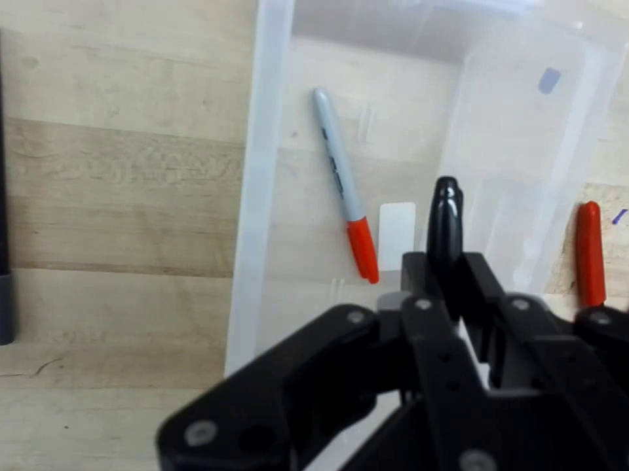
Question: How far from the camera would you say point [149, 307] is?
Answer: Depth: 0.337 m.

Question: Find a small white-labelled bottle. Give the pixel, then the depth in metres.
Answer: There isn't a small white-labelled bottle in this view.

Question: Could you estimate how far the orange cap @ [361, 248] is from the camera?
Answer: Around 0.321 m.

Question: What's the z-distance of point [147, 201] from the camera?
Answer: I'd say 0.311 m.

